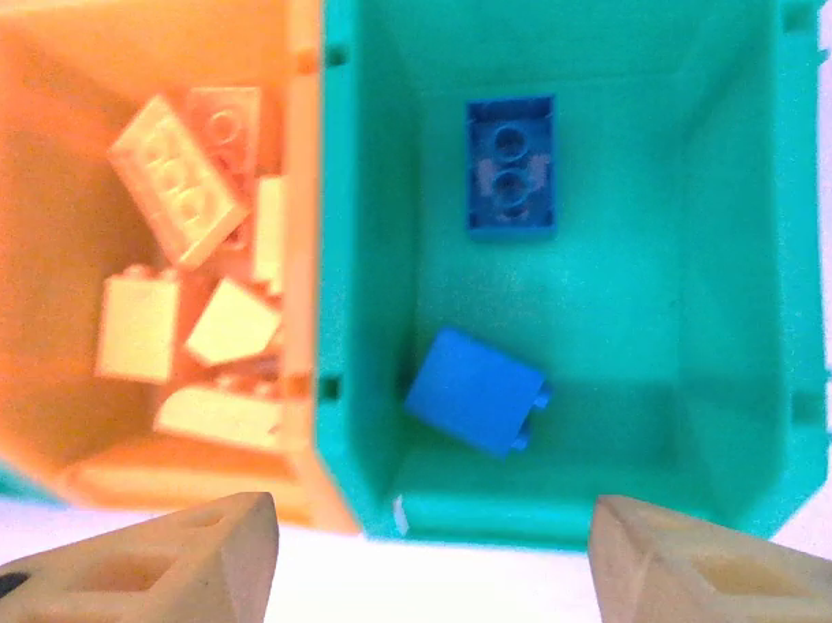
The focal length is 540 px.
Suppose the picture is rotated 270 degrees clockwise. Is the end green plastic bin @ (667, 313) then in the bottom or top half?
top
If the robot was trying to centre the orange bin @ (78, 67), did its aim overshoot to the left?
no
